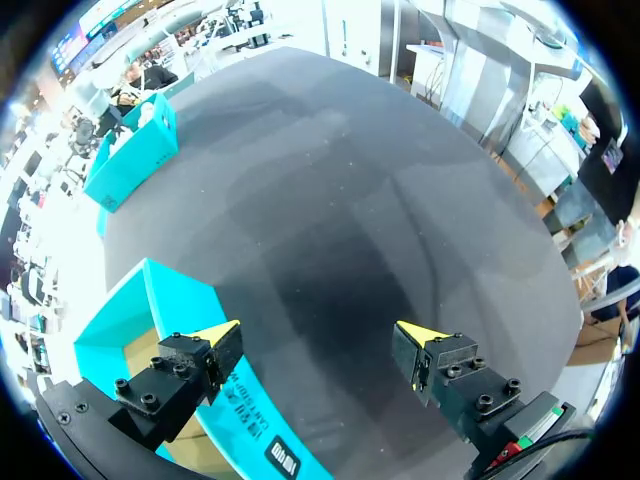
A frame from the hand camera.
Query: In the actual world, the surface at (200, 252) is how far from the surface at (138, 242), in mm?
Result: About 208 mm.
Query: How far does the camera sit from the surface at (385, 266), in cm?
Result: About 28.7 cm.
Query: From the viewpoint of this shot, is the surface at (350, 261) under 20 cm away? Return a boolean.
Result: False
